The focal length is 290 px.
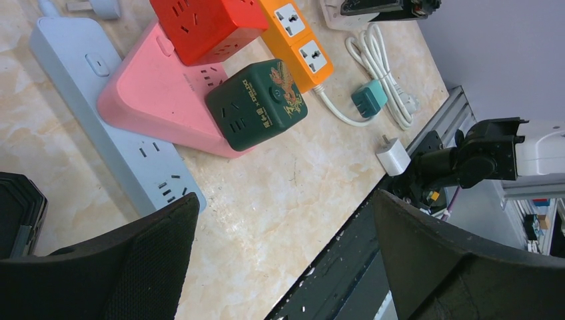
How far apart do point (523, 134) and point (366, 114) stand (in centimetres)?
19.9

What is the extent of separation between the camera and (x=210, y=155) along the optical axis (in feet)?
0.930

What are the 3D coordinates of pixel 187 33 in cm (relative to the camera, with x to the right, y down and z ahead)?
(-7.7, -9.8, 22.1)

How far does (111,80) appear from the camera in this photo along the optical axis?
195 millimetres

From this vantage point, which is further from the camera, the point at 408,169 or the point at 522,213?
the point at 522,213

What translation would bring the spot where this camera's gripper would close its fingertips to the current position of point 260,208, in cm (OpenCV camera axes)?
(-2.8, 3.2, 15.8)

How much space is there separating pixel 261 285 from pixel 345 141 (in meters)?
0.219

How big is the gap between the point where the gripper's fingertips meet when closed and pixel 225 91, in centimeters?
11.7

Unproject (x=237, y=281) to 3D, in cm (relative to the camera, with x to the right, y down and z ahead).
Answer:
(-4.8, 11.7, 27.8)

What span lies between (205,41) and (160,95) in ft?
0.175

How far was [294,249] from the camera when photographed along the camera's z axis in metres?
0.324

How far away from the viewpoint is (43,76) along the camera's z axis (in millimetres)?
216

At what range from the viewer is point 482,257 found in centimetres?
6.8

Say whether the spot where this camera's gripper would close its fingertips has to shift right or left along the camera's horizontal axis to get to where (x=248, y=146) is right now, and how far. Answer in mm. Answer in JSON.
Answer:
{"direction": "left", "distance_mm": 32}

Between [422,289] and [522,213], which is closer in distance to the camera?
[422,289]

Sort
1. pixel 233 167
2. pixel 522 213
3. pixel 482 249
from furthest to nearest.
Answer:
pixel 522 213 → pixel 233 167 → pixel 482 249

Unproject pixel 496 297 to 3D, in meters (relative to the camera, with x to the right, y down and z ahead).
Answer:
(0.047, 0.031, 0.064)

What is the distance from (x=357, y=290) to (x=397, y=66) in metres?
0.391

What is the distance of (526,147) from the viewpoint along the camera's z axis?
353 mm

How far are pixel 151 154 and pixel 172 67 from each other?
0.230ft

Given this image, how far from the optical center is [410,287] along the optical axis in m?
0.104

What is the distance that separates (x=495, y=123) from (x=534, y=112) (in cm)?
32.7

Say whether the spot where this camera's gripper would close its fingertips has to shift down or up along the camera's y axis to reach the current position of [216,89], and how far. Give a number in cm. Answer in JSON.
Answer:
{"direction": "up", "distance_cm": 7.7}

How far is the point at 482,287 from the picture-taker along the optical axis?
2.66 inches

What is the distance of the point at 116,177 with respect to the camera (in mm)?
232

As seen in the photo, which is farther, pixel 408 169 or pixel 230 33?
pixel 408 169

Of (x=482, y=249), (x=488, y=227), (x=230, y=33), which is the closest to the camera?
(x=482, y=249)
